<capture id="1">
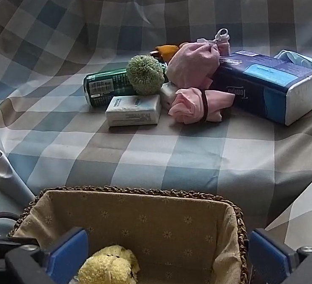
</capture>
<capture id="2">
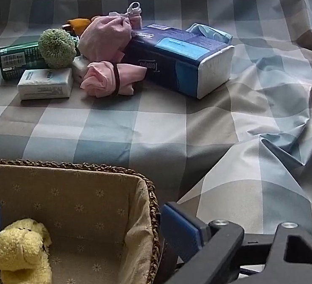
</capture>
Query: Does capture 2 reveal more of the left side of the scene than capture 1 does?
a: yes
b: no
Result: b
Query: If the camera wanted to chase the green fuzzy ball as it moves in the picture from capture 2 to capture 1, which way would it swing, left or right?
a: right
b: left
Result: a
